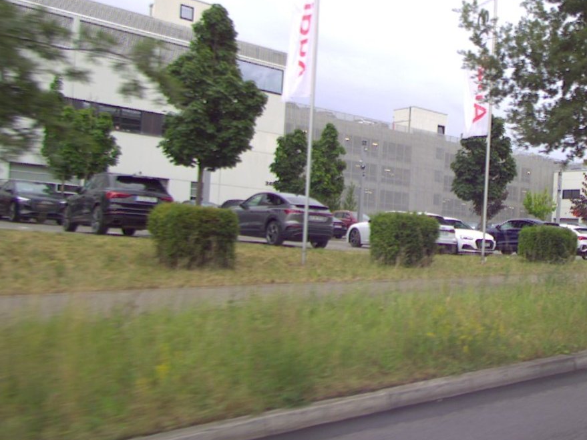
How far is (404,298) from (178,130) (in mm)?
11880

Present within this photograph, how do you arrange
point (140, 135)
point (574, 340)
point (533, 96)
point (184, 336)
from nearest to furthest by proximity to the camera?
point (184, 336)
point (574, 340)
point (533, 96)
point (140, 135)

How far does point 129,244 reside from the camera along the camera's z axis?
15202 mm

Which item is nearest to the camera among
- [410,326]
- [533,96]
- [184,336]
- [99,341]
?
[99,341]

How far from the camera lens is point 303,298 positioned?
9002 millimetres

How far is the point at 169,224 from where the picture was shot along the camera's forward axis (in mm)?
13551

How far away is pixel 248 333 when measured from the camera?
239 inches

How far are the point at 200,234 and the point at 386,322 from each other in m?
7.02

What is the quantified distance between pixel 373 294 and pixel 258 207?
1123 cm

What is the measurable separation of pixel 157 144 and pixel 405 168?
59963mm

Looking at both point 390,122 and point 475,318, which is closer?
point 475,318

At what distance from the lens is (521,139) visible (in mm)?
11653

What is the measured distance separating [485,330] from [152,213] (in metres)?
8.61

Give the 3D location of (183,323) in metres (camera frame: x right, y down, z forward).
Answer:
(-1.06, 1.00, 6.90)

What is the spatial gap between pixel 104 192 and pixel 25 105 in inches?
431

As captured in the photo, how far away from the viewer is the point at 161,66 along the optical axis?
5.84 meters

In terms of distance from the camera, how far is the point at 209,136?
20.1m

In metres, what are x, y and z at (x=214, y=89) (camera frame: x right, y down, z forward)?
(-2.16, -3.59, 19.70)

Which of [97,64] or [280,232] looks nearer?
[97,64]

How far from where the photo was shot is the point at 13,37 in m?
5.38

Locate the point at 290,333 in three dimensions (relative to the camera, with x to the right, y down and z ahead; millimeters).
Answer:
(-15, 1110, 6814)

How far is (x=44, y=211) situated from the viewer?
2632 centimetres

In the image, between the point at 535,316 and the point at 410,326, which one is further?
the point at 535,316
